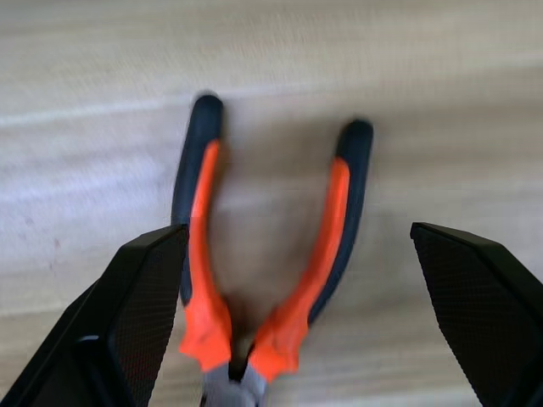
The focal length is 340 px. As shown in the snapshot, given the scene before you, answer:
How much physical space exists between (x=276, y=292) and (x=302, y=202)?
40mm

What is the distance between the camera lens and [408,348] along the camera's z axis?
0.489ft

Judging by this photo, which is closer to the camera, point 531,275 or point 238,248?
point 531,275

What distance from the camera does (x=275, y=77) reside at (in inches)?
5.49

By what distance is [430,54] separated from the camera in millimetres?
140

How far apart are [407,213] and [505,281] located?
78 mm

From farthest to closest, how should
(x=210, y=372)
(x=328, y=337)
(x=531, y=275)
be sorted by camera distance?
(x=328, y=337) → (x=210, y=372) → (x=531, y=275)

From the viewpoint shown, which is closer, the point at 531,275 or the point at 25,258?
the point at 531,275

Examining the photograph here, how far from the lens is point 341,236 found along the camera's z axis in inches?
4.94

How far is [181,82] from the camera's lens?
13.9cm

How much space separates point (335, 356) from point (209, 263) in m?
0.070

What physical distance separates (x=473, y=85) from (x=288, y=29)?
0.268 ft

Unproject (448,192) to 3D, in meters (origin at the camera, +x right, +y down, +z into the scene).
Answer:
(0.077, -0.005, 0.142)

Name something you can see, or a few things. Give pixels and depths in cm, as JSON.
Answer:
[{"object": "pliers", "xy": [286, 325], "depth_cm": 12.5}]

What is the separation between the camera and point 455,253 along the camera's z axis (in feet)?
0.265

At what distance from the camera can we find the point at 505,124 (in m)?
0.141

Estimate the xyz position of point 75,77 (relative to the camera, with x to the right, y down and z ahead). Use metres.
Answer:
(-0.079, -0.052, 0.138)

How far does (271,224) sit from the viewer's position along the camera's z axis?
14.1 centimetres
